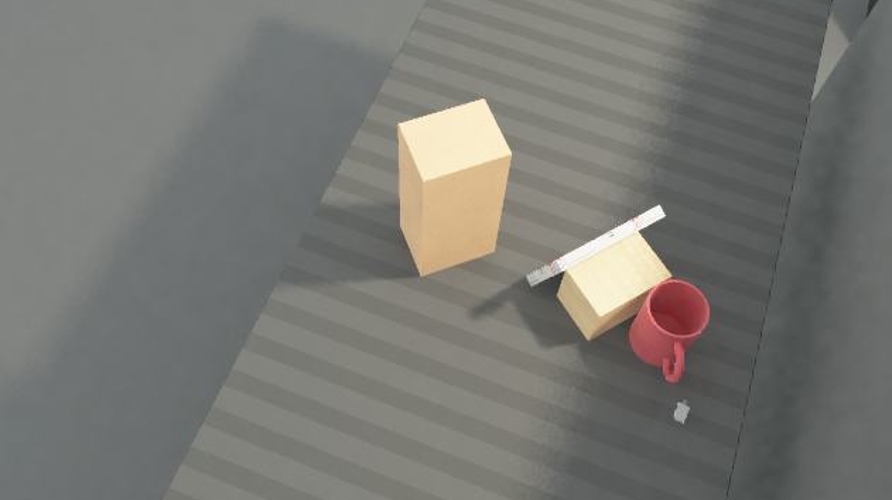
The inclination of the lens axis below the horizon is 63 deg.
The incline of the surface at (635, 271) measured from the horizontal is 0 deg.
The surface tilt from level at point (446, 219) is 90 deg.
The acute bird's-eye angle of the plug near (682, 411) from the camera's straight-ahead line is 23 deg.
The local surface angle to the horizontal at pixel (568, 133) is 0 deg.
